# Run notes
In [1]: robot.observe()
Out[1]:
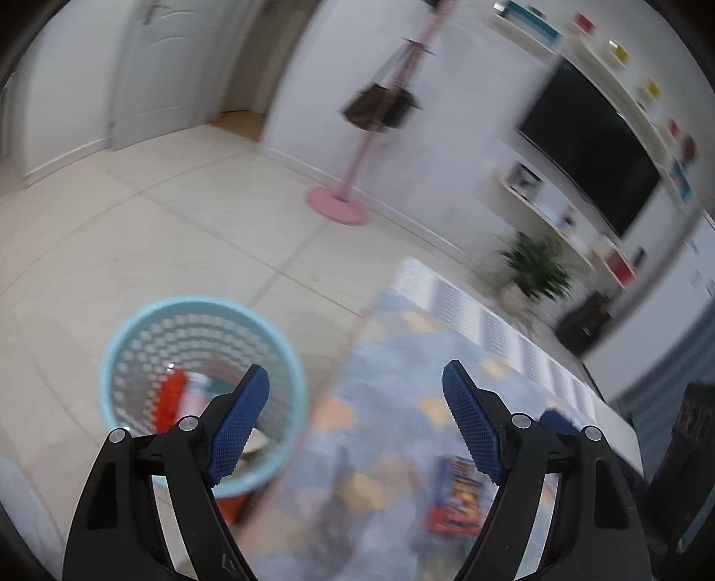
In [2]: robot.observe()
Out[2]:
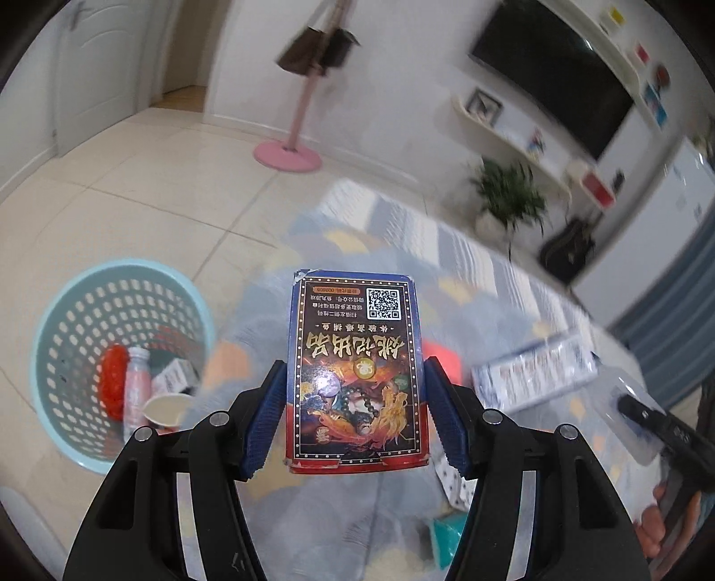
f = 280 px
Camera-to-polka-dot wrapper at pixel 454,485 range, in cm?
Roughly 18.9 centimeters
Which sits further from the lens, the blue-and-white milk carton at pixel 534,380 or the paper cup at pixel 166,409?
The paper cup
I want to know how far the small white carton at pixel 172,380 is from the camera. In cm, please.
Roughly 34.1 centimeters
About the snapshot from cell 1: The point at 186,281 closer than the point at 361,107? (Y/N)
Y
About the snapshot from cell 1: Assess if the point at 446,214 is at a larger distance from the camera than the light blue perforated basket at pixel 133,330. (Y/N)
Y
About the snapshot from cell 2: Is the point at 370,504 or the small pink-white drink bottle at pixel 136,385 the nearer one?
The point at 370,504
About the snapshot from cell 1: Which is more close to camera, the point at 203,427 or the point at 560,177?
The point at 203,427
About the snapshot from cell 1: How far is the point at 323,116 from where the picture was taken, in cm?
Roughly 139.8 centimeters
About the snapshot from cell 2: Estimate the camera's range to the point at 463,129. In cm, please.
Roughly 126.8 centimeters
